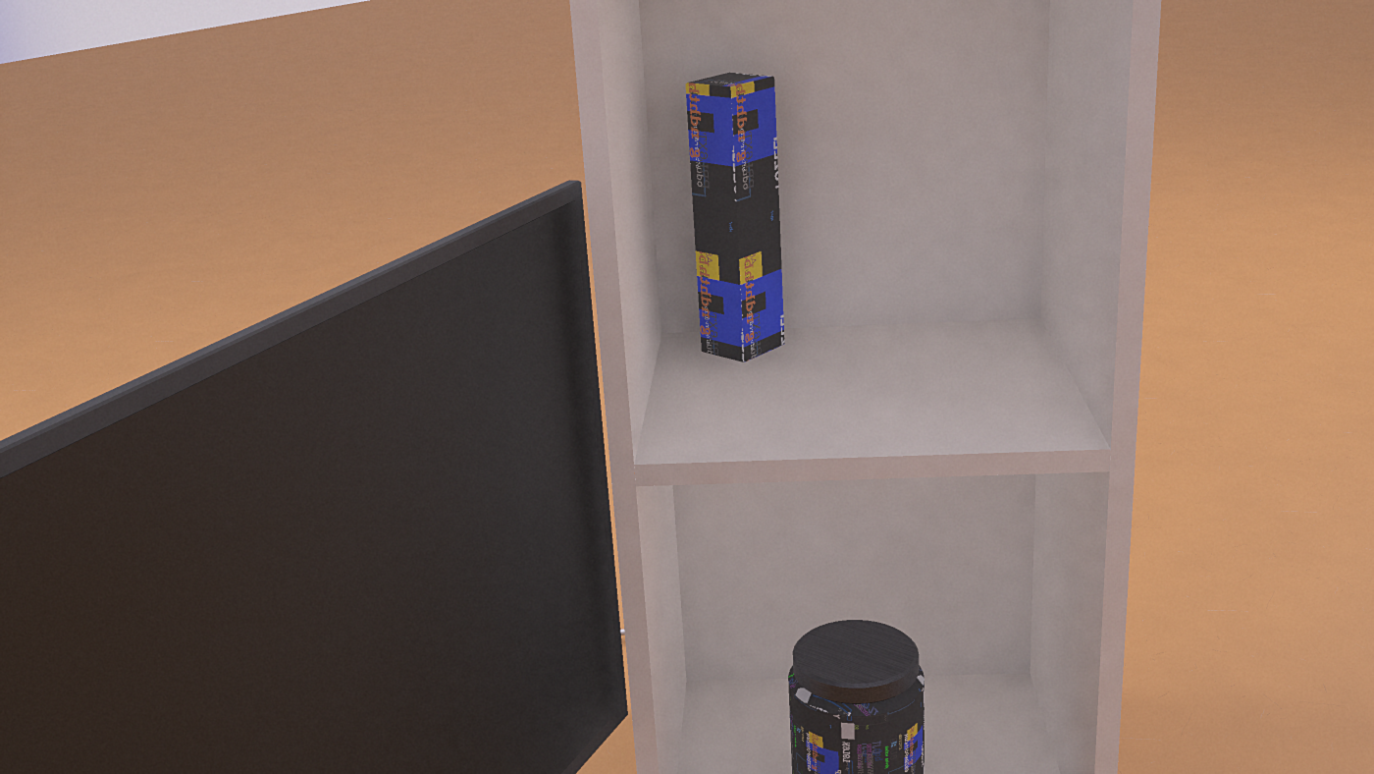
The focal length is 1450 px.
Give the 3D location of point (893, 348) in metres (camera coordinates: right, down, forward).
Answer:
(0.140, -0.026, 0.981)

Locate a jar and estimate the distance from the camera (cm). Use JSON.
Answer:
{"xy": [856, 700], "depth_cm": 89.7}

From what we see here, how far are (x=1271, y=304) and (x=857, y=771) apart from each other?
4.166ft

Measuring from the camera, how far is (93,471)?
51.3 centimetres

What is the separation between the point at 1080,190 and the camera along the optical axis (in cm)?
86.7

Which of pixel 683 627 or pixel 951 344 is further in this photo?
pixel 683 627

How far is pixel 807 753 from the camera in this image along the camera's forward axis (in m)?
0.927

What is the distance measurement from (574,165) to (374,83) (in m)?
1.401

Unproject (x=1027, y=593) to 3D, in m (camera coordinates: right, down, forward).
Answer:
(0.258, 0.157, 1.099)

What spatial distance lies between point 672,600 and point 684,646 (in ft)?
0.324

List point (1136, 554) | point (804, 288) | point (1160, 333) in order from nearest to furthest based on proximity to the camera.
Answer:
point (804, 288) → point (1136, 554) → point (1160, 333)

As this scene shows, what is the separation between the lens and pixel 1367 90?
126.21 inches

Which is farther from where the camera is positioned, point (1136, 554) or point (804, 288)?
point (1136, 554)

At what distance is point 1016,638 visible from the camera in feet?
3.655

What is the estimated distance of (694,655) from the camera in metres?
1.135

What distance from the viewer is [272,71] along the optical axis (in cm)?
450.8

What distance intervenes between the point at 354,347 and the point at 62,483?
159 millimetres

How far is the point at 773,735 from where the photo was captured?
1069 millimetres
